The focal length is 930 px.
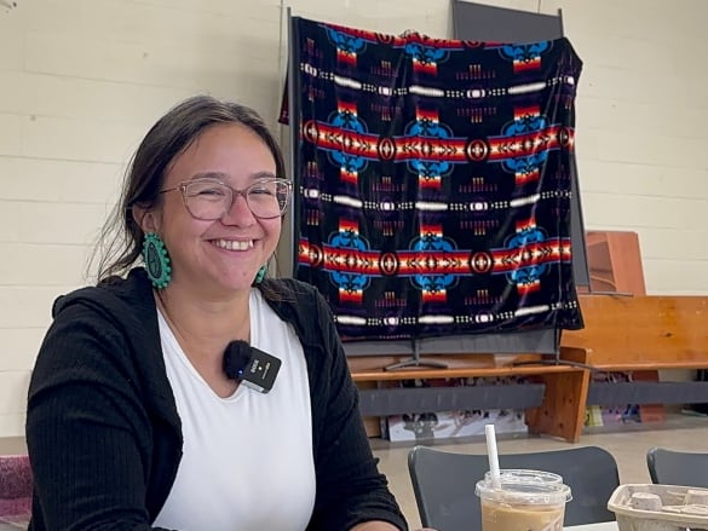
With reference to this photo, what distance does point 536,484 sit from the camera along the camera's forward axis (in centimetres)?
123

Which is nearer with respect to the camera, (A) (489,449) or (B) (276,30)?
(A) (489,449)

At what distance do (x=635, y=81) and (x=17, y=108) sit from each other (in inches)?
158

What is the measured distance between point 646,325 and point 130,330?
4.97m

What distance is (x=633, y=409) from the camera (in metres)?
6.25

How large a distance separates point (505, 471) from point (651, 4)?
5.79 metres

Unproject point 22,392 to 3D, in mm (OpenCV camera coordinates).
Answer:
(-1659, 636, 4701)

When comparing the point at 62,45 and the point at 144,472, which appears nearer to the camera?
the point at 144,472

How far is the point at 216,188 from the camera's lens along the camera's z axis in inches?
59.5

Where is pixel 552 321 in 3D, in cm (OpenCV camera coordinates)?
(115, 32, 540)

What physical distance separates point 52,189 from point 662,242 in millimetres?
4098

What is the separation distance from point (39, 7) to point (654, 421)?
4579 mm

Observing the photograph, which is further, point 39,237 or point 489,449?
point 39,237

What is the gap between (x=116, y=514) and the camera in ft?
4.18

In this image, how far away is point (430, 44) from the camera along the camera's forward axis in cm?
525

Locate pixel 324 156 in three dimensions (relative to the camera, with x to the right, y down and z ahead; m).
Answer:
(-0.15, -0.58, 4.95)

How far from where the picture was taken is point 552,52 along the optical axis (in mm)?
5402

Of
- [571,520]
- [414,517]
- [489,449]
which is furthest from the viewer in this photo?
[414,517]

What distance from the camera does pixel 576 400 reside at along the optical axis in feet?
17.9

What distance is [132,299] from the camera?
1478 mm

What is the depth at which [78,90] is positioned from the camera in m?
4.82

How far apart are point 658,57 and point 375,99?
2.48m

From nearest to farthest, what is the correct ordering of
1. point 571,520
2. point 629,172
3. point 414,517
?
point 571,520 < point 414,517 < point 629,172
